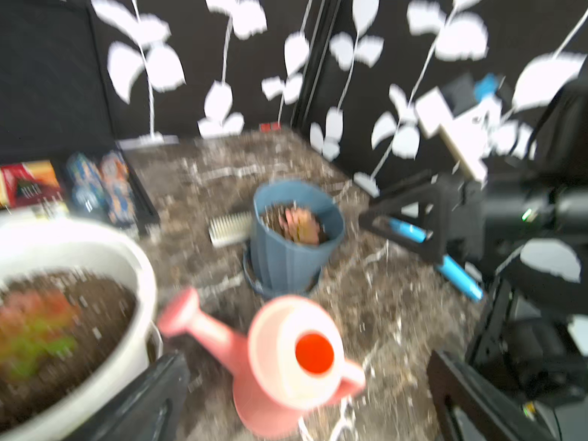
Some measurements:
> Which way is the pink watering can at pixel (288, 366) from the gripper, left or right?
left
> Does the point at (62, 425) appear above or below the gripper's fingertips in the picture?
below
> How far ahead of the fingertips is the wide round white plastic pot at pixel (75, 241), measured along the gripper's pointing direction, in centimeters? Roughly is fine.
14
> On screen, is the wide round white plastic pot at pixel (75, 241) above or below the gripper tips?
above
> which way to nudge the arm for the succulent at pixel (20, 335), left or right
left
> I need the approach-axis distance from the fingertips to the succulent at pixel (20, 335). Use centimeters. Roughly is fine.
7
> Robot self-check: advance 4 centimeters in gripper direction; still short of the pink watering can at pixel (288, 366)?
yes
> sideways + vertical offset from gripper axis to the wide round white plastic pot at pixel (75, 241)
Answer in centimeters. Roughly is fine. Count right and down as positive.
[-21, 3]
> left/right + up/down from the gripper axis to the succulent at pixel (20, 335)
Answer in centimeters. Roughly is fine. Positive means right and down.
[-21, 7]
